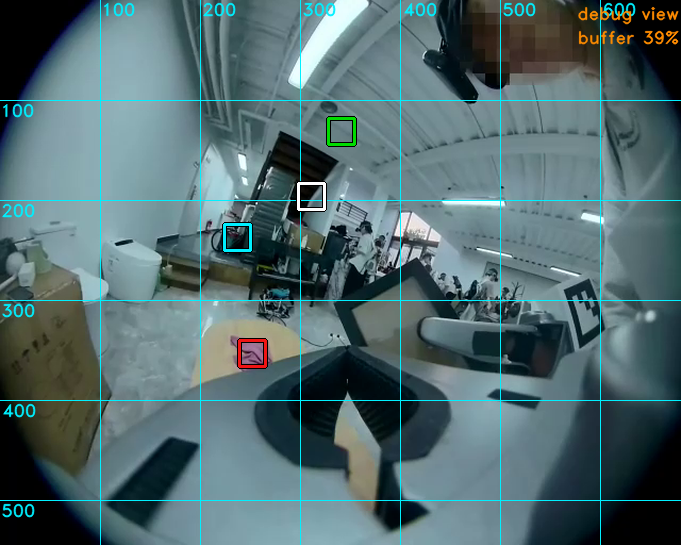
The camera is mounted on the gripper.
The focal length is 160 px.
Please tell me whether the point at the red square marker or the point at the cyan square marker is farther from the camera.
the point at the cyan square marker
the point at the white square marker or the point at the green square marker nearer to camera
the point at the green square marker
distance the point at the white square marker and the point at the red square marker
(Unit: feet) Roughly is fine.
13 feet
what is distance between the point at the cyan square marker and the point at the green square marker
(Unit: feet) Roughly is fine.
9 feet
